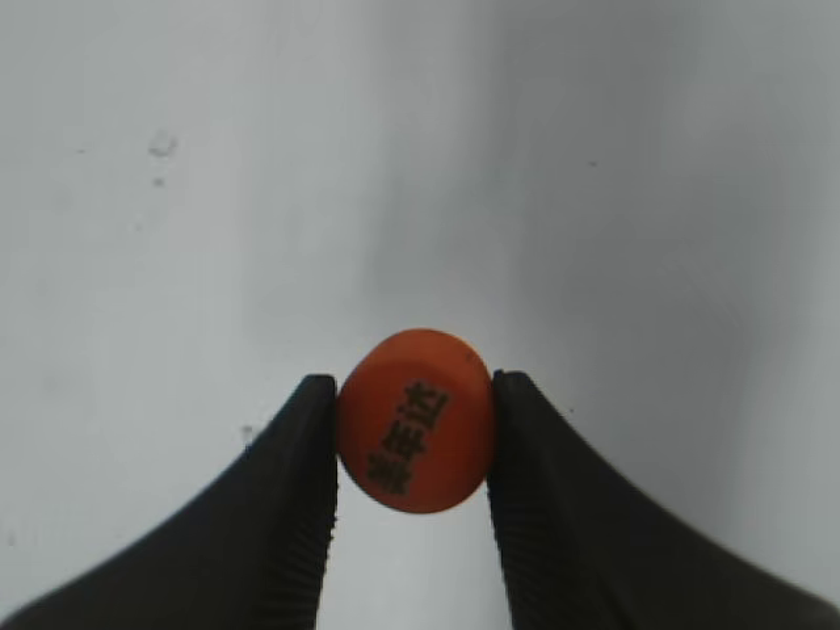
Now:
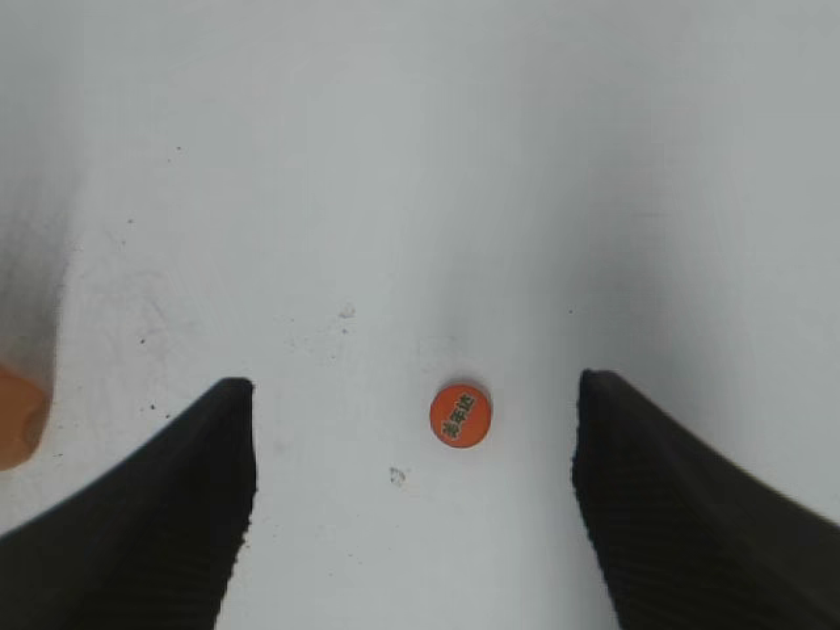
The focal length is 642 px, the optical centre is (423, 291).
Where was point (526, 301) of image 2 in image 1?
[501, 139]
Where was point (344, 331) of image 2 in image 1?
[153, 183]
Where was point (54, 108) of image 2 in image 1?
out of view
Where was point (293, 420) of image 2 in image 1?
[72, 342]
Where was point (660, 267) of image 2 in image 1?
[770, 78]
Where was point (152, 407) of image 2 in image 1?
out of view
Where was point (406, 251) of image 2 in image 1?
[267, 24]
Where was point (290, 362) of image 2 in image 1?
[57, 239]
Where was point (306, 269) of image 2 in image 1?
[71, 55]
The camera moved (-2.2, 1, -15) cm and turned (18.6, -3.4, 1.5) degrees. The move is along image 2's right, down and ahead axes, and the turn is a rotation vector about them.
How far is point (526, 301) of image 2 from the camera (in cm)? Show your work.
In image 1: (501, 139)
Lens distortion: small
Without the rotation = (501, 139) rotated by (-18.6, 3.4, -1.5) degrees = (537, 348)
Shift in y = 348 - 301 = 47 px
Pixels from centre = 348 - 291 = 57 px
Depth = (focal length × move down - pixels from centre × move ahead) / shift = (642 × 1 - 57 × (-15)) / 47 = (642 - (-855)) / 47 = 1497 / 47 = 31.9 cm
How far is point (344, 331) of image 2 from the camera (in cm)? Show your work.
In image 1: (153, 183)
Lens distortion: small
Without the rotation = (153, 183) rotated by (-18.6, 3.4, -1.5) degrees = (197, 400)
Shift in x = 197 - 344 = -147 px
Pixels from centre = 197 - 423 = -226 px
Depth = (focal length × move right - pixels from centre × move ahead) / shift = (642 × (-2.2) - (-226) × (-15)) / (-147) = (-1412.4 - 3390) / (-147) = -4802.4 / (-147) = 32.7 cm
